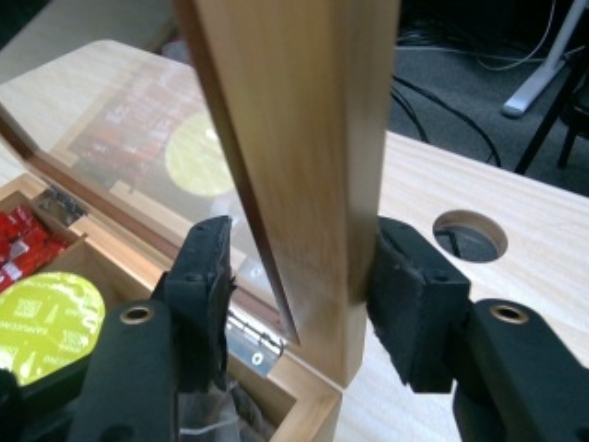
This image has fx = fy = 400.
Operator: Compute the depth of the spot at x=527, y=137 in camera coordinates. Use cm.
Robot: It's about 141.3 cm away.
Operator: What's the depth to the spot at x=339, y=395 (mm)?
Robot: 150 mm.
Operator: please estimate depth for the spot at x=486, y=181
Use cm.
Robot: It's roughly 33.8 cm from the lens.
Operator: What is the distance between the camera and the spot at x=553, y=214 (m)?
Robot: Estimated at 0.312 m.
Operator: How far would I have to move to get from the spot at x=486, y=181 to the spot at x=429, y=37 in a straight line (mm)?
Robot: Close to 1851 mm.
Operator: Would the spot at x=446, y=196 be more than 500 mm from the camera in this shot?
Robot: No.
